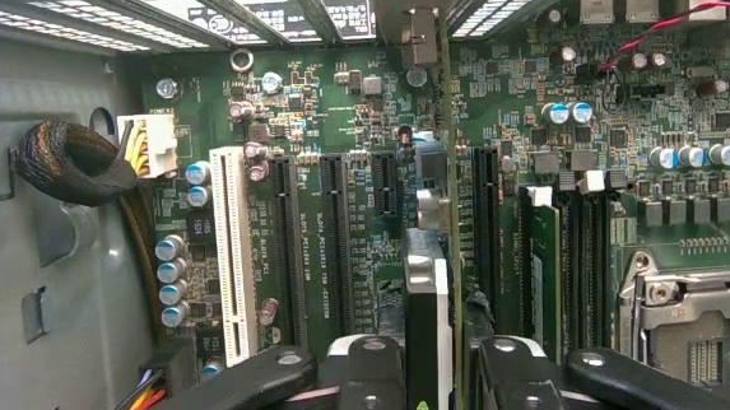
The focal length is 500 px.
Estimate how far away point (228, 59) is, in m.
0.200
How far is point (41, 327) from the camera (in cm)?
14.7
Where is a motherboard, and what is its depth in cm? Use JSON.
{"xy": [714, 96], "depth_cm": 20.9}
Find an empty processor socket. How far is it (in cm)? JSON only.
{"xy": [705, 335], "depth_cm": 21.4}
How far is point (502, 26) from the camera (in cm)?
17.1
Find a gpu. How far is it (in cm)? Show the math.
Location: (429, 348)
Edges: (406, 336), (452, 335)
Size in the image = √((452 − 406)² + (336 − 335)²) = 46 px
Actual size ≈ 1.2 cm
Depth = focal length × actual size ÷ size in the image = 500 × 1.2 ÷ 46 = 13.0 cm
